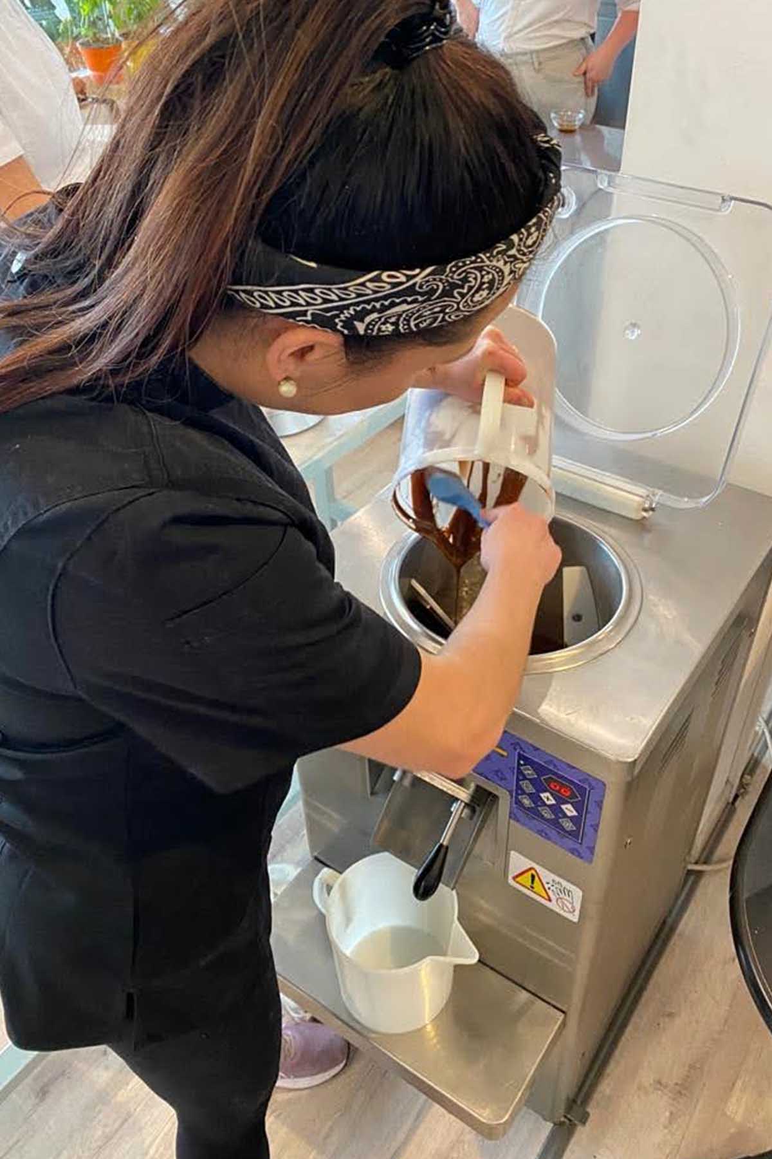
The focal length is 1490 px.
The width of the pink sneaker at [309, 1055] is 0.1m.
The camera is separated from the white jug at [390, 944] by 1.6m.
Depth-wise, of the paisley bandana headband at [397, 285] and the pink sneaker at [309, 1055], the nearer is the paisley bandana headband.
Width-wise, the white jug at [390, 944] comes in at 0.2m.
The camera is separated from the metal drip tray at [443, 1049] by 1.5m.
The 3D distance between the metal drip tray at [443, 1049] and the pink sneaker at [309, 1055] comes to 0.3m.
